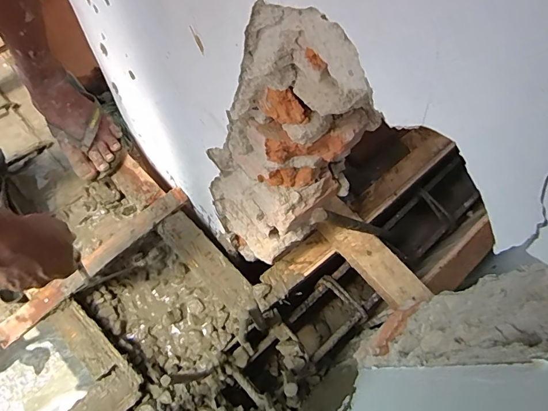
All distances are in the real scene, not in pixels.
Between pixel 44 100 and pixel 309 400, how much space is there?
657mm

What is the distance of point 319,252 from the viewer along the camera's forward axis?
692 mm

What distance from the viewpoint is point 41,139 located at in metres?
0.801

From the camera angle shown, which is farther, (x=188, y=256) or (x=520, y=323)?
(x=188, y=256)

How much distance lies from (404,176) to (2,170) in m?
0.705

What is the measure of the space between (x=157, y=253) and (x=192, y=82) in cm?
41.6

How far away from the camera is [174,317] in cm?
67.0

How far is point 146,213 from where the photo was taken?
0.682 meters

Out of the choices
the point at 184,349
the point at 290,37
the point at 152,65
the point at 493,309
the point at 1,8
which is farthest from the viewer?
the point at 184,349

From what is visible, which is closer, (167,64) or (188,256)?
(167,64)

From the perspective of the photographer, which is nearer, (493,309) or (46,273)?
(493,309)

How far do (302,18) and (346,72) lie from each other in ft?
0.123

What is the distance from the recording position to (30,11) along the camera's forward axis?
1.820ft

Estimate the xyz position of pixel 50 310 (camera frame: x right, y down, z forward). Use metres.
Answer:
(-0.339, 0.160, 0.623)

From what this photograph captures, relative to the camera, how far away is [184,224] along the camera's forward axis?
69.1cm

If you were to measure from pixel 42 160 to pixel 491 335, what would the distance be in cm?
78.9

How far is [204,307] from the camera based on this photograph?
0.683 m

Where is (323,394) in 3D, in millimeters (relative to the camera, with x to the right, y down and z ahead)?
(84, 320, 696)

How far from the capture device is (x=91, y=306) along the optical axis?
659mm

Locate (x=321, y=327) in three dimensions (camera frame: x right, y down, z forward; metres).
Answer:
(0.102, 0.261, 0.881)

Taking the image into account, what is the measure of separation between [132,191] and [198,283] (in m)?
0.193

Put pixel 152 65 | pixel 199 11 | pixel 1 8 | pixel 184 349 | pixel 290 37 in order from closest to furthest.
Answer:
1. pixel 290 37
2. pixel 199 11
3. pixel 152 65
4. pixel 1 8
5. pixel 184 349

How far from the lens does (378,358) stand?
492 millimetres
